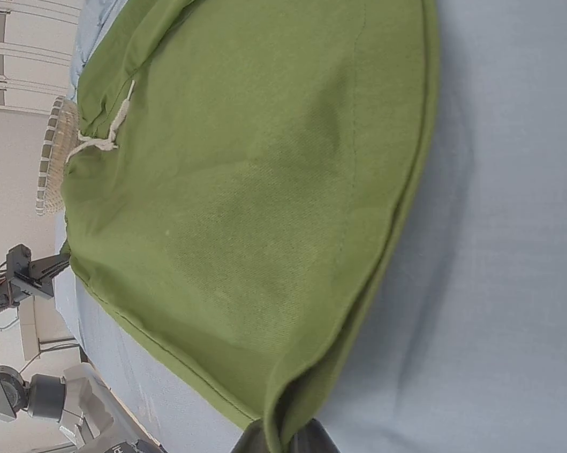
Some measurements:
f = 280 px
In this photo, does the surface at 137,321 lie less than 40 cm from the point the shot was taken from?

yes

I need to know which of the surface at 42,399 and the surface at 146,244 is farther from the camera.

the surface at 42,399

please estimate depth for the surface at 162,130
Answer in cm.

roughly 19.1 cm

